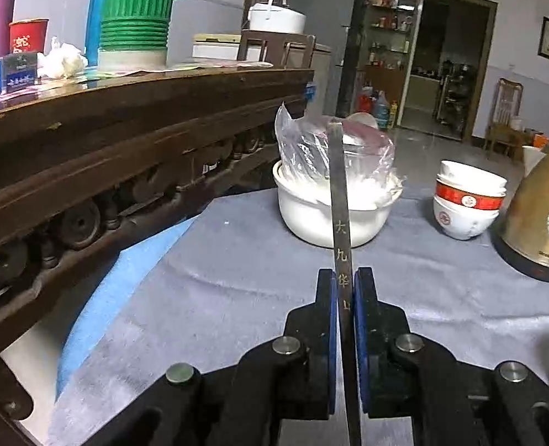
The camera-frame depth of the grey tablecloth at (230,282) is 37.9 cm.
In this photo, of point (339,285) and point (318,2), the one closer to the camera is point (339,285).
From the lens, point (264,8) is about 155.8 cm away.
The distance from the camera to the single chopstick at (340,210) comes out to 12.5 cm.
